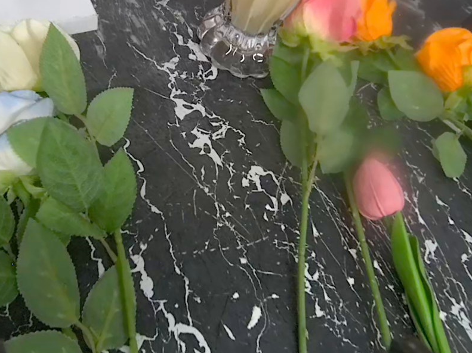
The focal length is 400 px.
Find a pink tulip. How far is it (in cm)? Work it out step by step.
Position in the image: (377, 188)
Opposite edges: (355, 198), (396, 178)
Size in pixels = √((396 − 355)² + (198 − 178)²) = 46 px
Physical size ≈ 3.4 cm
Distance = focal length × physical size ÷ size in pixels = 400 × 3.4 ÷ 46 = 29.6 cm
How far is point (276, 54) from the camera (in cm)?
37.9
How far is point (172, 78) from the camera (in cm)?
37.3
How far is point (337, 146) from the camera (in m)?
0.329
